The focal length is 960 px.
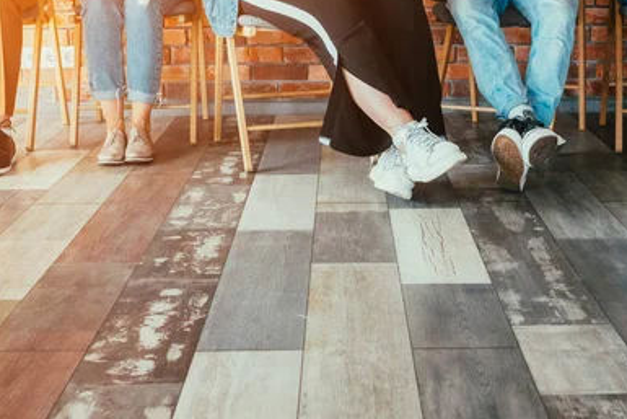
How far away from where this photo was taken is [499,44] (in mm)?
2886

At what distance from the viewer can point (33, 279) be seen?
2.13 m

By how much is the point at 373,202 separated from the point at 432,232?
0.30 metres

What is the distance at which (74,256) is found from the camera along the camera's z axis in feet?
7.45

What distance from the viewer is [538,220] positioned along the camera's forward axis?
2.51m

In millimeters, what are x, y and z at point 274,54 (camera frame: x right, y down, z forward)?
(-161, -636, 3933)

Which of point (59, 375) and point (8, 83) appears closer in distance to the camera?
point (59, 375)

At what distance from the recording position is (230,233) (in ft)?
7.95

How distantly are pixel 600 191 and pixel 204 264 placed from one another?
124 cm

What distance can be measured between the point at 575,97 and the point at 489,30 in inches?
44.3

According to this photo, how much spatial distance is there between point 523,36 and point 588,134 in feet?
1.86

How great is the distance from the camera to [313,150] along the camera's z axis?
331 cm

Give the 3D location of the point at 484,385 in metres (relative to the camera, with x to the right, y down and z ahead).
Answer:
(0.29, 0.30, 1.61)

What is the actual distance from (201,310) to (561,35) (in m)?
1.53

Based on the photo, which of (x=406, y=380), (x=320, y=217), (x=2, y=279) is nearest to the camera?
(x=406, y=380)

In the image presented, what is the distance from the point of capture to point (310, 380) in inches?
64.2

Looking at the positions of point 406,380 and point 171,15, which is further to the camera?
point 171,15

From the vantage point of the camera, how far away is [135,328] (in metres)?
1.86

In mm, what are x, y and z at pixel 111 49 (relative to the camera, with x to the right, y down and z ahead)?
(-655, -518, 3112)

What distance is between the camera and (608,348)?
1.74 m

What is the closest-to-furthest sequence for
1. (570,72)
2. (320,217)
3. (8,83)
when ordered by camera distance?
(320,217)
(8,83)
(570,72)

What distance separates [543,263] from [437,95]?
801mm

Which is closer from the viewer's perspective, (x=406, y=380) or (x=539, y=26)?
(x=406, y=380)
